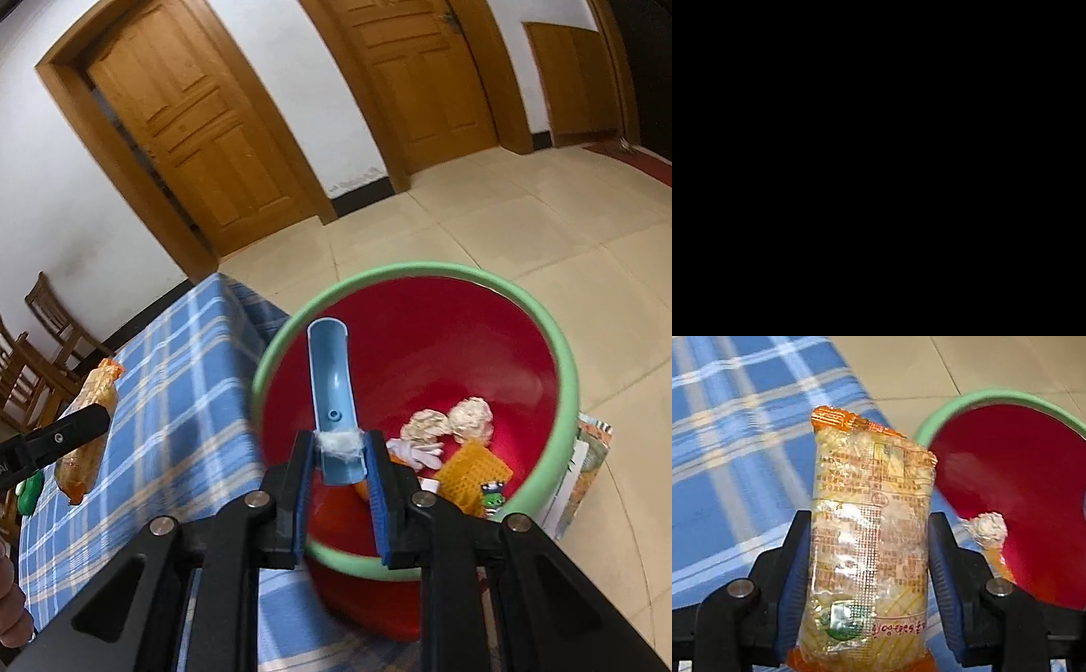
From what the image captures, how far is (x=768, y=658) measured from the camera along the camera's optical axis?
7.0 cm

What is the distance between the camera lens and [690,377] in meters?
0.238

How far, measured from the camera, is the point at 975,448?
37.3 cm

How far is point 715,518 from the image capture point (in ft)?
0.636

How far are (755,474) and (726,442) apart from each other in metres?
0.034

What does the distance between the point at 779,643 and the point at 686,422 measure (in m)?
0.203

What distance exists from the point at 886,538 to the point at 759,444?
0.472ft

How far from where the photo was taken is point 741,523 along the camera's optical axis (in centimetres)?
19.6

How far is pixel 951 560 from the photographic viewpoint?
9.5 cm

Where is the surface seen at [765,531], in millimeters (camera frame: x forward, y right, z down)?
(197, -65, 17)

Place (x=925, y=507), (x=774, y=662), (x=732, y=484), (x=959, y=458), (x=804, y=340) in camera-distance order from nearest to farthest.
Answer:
(x=774, y=662) → (x=925, y=507) → (x=732, y=484) → (x=804, y=340) → (x=959, y=458)

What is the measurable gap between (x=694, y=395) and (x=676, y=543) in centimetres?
11.6

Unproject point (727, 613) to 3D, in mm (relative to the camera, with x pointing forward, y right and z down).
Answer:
(71, -33, 26)

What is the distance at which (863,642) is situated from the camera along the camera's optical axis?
10.0cm

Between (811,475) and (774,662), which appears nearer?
(774,662)

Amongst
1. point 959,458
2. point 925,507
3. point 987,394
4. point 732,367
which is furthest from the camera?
point 959,458

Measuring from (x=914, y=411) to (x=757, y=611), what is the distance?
993 millimetres

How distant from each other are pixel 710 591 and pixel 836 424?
0.390 ft

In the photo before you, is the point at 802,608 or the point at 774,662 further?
the point at 802,608

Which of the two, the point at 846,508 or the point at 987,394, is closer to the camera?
the point at 846,508

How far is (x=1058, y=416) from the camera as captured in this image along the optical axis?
32.5 centimetres

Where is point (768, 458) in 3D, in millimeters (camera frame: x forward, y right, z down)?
(218, -70, -28)

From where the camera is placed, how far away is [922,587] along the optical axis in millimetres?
114
